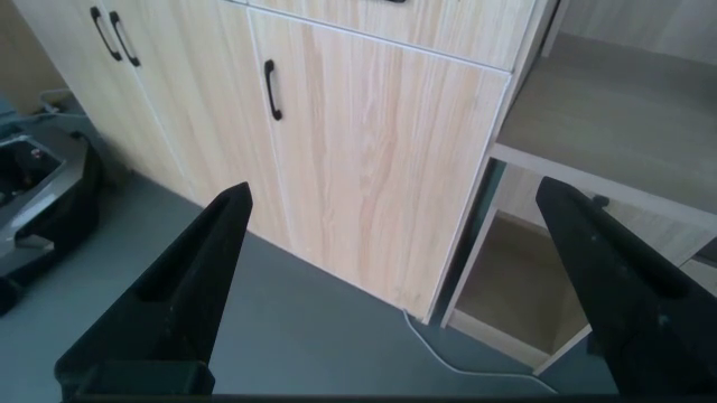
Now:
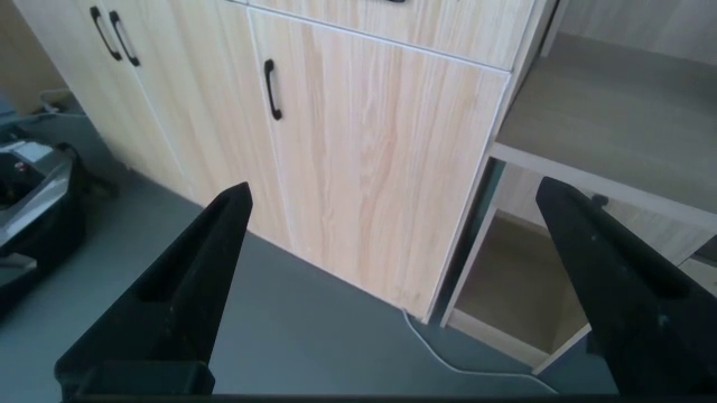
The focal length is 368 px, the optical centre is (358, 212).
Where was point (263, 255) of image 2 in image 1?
[263, 255]
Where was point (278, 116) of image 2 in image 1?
[278, 117]
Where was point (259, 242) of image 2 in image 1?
[259, 242]
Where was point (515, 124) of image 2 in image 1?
[516, 125]
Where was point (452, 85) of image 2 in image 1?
[452, 86]
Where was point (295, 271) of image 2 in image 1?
[295, 271]
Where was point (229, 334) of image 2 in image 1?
[229, 334]
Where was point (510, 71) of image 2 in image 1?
[510, 71]
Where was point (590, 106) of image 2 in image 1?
[591, 107]
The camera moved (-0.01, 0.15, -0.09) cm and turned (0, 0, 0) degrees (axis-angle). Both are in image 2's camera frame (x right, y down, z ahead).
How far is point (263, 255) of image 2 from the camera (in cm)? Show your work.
In image 1: (263, 255)
Lens distortion: small
Without the rotation = (263, 255) rotated by (0, 0, 0) degrees = (263, 255)
Disparity in x = 263 − 263 = 0 px, too small to triangulate
Depth ≈ 116.9 cm
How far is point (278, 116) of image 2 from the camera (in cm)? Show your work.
In image 1: (278, 117)
Lens distortion: small
Without the rotation = (278, 117) rotated by (0, 0, 0) degrees = (278, 117)
Disparity in y = 117 − 116 = 1 px, too small to triangulate
Depth ≈ 70.6 cm
